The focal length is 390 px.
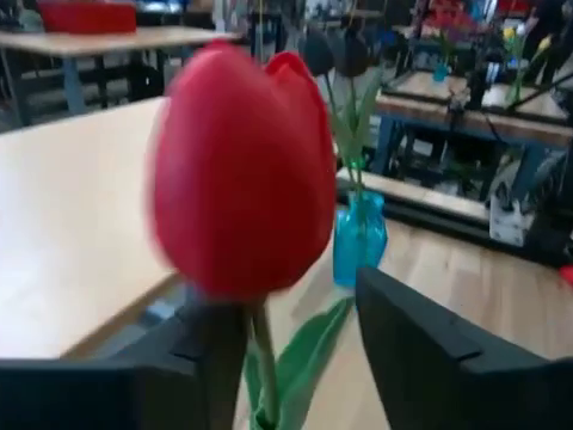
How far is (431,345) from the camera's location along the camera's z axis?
0.222ft

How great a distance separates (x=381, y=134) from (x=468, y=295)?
1.287m

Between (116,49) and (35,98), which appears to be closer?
(116,49)

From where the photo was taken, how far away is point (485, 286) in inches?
22.32

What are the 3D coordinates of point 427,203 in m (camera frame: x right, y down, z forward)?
(0.270, -0.022, 0.750)

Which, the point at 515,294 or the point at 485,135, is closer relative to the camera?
the point at 515,294

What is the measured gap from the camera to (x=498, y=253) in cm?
64.7

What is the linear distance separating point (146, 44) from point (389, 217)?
7.961 feet

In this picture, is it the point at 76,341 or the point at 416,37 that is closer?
the point at 76,341

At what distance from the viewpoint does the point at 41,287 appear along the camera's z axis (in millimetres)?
483

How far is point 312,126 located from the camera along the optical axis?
0.091 m

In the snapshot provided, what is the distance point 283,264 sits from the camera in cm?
8.5

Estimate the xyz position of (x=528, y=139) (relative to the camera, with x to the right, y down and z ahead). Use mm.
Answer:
(882, -277, 1437)

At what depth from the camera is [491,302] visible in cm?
53.6

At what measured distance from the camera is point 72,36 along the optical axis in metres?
2.578

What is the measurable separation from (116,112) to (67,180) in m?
0.495

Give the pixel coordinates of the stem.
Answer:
(266, 360)

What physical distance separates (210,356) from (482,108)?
1.784 m
